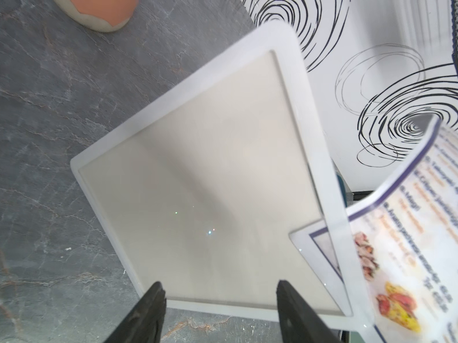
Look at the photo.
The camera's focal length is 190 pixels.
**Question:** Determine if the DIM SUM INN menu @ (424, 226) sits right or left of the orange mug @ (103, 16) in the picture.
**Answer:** right

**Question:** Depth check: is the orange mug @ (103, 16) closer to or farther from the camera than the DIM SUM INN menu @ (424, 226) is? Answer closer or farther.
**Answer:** farther

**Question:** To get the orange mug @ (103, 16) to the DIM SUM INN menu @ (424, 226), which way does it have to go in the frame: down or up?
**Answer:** down

